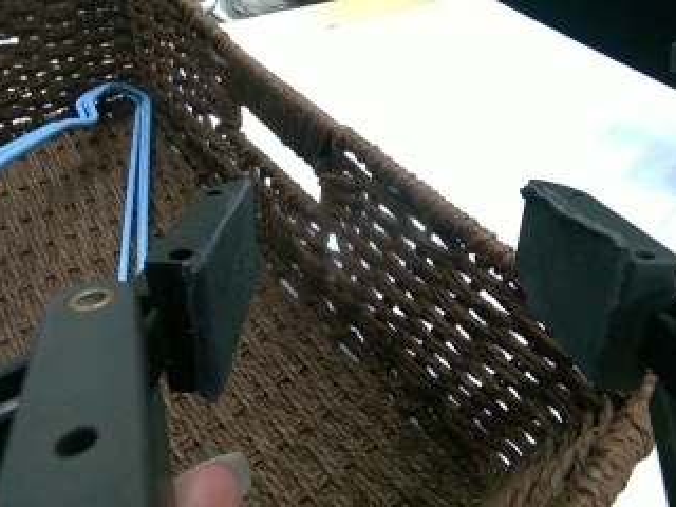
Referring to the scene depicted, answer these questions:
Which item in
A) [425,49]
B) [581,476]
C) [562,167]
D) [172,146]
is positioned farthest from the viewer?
[425,49]

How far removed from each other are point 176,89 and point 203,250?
259mm

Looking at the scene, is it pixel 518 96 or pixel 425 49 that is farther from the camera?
pixel 425 49

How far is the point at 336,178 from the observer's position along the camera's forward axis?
0.670 ft

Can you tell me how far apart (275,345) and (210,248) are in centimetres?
16.9

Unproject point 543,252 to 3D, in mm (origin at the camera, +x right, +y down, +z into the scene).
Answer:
(48, 0, 104)

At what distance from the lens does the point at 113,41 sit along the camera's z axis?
33.4 centimetres

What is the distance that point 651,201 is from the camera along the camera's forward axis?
0.375 meters

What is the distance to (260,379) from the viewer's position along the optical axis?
0.759 feet

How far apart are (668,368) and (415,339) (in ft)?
0.422

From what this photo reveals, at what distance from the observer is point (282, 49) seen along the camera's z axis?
1.540 feet

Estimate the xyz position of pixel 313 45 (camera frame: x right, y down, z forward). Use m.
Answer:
(-0.025, -0.220, 0.485)

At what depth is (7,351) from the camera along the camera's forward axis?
22.7cm

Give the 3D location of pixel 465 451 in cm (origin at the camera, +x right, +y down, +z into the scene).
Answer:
(5.9, 9.2, 20.9)

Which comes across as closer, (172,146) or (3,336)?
(3,336)

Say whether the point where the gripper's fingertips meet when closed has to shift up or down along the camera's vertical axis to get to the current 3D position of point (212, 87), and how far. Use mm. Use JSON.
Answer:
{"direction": "up", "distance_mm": 90}

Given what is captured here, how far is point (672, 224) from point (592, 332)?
35.2 centimetres

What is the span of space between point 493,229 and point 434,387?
0.163m

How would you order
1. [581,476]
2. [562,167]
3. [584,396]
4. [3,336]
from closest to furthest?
[581,476], [584,396], [3,336], [562,167]

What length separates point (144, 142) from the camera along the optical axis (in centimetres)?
33.1

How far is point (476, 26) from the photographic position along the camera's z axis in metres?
0.577

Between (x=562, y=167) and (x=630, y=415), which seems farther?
(x=562, y=167)

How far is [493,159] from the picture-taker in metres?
0.388

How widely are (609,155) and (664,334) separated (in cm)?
40.6

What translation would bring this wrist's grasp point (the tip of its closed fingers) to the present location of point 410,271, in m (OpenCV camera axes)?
(0.020, 0.012, 0.081)

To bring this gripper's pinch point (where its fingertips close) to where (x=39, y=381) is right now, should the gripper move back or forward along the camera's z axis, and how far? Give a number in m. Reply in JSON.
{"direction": "back", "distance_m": 0.047}

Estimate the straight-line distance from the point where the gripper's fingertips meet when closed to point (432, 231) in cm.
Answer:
7.0
